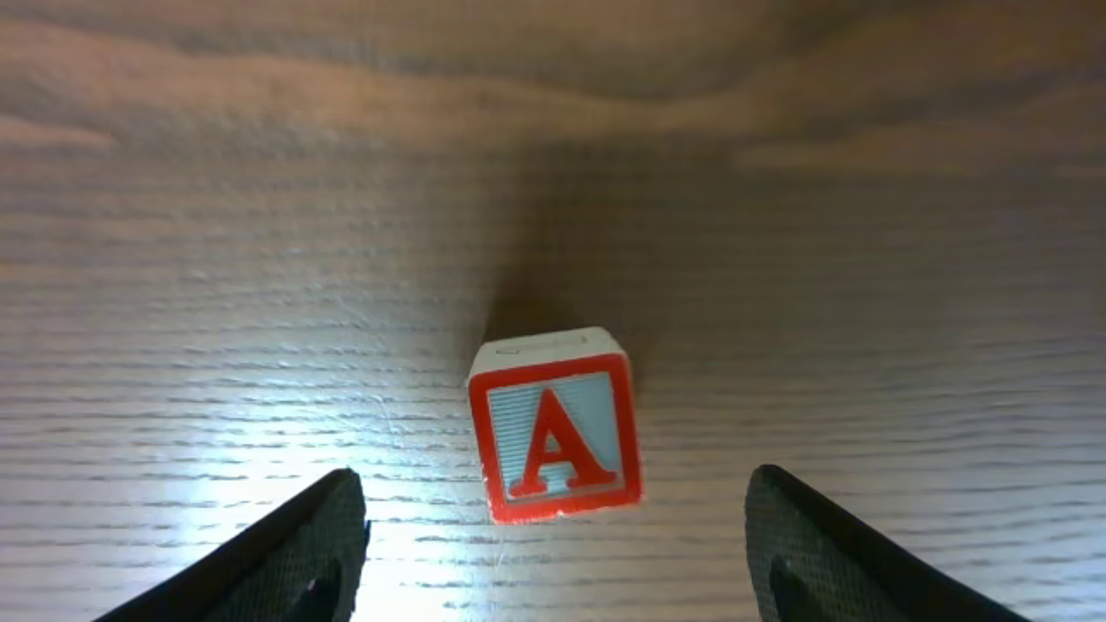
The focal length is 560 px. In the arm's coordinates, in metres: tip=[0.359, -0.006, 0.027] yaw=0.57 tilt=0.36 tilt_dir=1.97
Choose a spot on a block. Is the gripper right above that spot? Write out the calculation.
Block: pixel (550, 386)
Where the gripper would land: (544, 494)
Gap right in the picture ≈ 0.001 m
Gap up in the picture ≈ 0.021 m
Picture right, in the arm's axes = (cos(yaw), sin(yaw)) = (cos(0.57), sin(0.57)) = (0.842, 0.540)
Picture up, in the arm's axes = (-sin(yaw), cos(yaw)) = (-0.540, 0.842)
Move = gap right · picture right + gap up · picture up = 0.001 · (0.842, 0.540) + 0.021 · (-0.540, 0.842) = (-0.010, 0.018) m
Target = tip + move = (0.359, -0.006) + (-0.010, 0.018) = (0.349, 0.012) m
Length of the move = √((-0.010)² + 0.018²) = 0.021 m
Lined up (within 0.02 m)? 0.021 ≥ 0.02, so no
